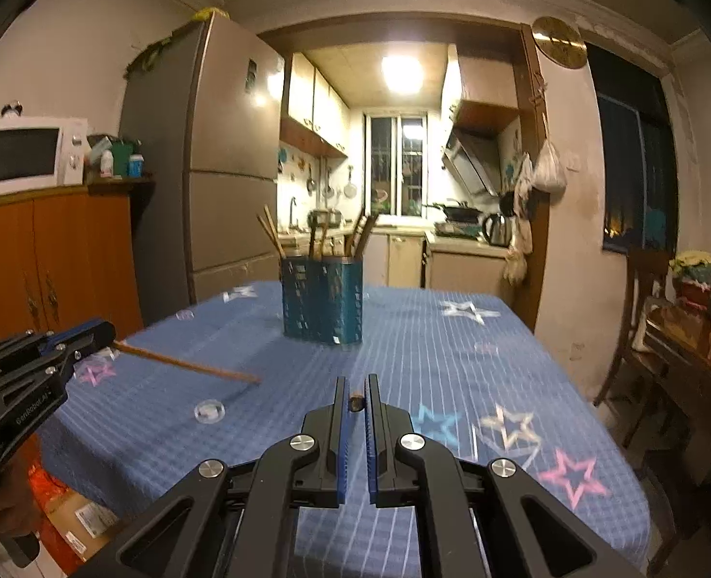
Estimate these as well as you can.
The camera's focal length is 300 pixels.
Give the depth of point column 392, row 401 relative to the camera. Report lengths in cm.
Depth: 32.5 cm.
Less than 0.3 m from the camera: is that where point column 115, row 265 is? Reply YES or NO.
NO
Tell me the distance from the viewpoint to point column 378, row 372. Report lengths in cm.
Looks like 39.3 cm.
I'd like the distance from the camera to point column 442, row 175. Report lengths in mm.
Point column 442, row 175 sits about 3270 mm away.
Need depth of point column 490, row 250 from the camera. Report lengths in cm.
Close to 156.2 cm.
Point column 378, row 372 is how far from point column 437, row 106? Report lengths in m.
Looks like 3.613 m.
